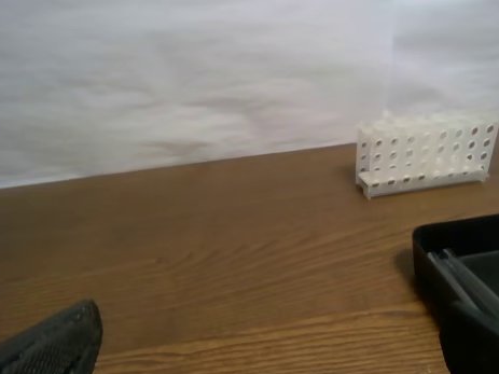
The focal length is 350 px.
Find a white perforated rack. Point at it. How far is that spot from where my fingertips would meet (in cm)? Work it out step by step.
Where the fingertips would meet: at (270, 322), depth ≈ 9.7 cm
White perforated rack: at (420, 151), depth ≈ 46.5 cm
Forward = object depth - fingertip depth = 46.5 - 9.7 = 36.8 cm
Right of the fingertips ≈ 20.2 cm
Down from the fingertips ≈ -9.2 cm
Distance = sqrt(forward^2 + right^2 + down^2) = sqrt(36.8^2 + 20.2^2 + (-9.2)^2) = 43.0 cm
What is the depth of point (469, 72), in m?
0.61
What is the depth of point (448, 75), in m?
0.61
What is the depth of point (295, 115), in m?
0.61
